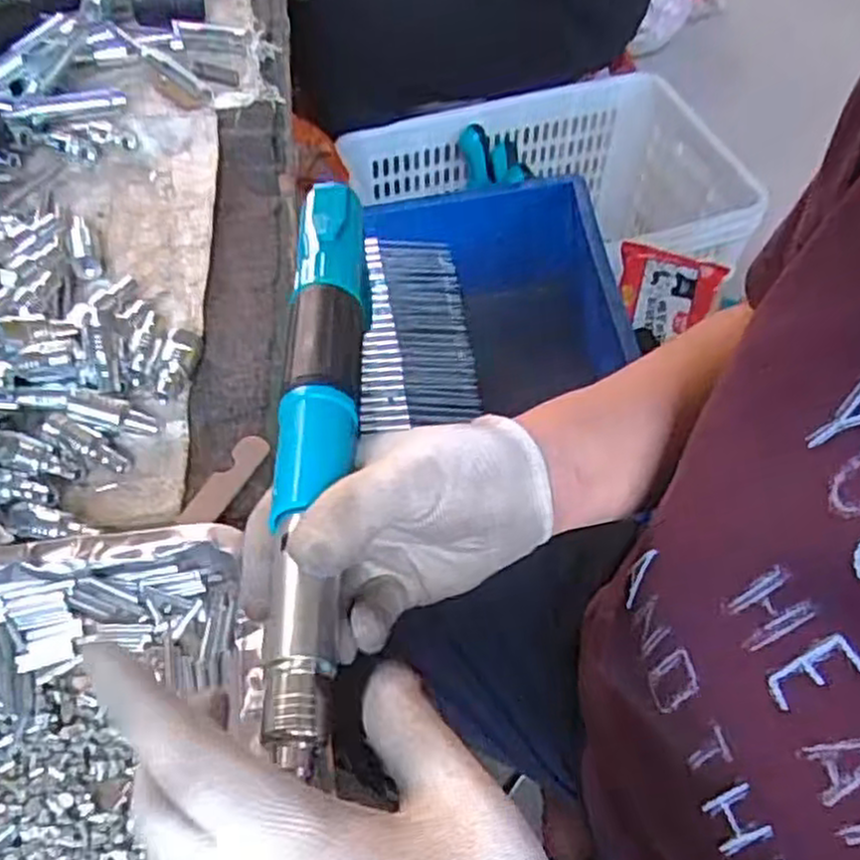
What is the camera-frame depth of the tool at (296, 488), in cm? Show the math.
Opposite edges: (342, 184), (285, 770)
Actual span parallel to the image plane ≈ 24.2 cm
Span in pixels = √((342 - 285)² + (770 - 184)²) = 589 px
Focal length ≈ 750 px
Distance from the camera = focal length · actual span / span in pixels = 750 · 24.2 / 589 = 30.8 cm
